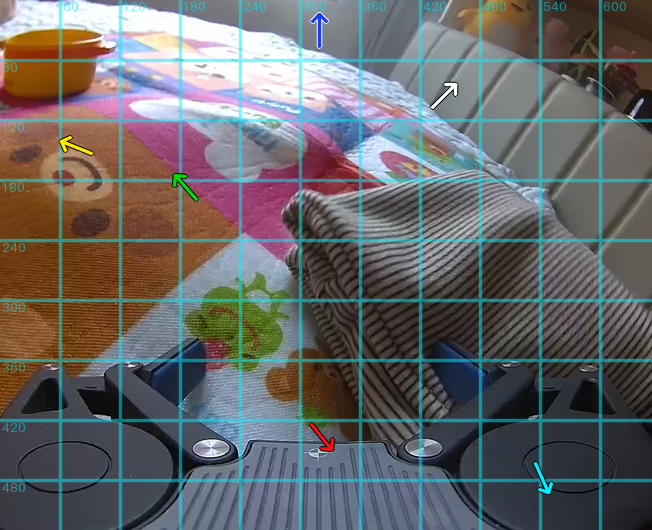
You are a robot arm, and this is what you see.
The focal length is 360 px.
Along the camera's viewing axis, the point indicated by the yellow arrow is 17.7 centimetres out.
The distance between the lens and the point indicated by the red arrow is 6.5 centimetres.
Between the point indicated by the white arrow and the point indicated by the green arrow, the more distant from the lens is the point indicated by the white arrow.
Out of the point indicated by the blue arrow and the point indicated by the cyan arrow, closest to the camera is the point indicated by the cyan arrow.
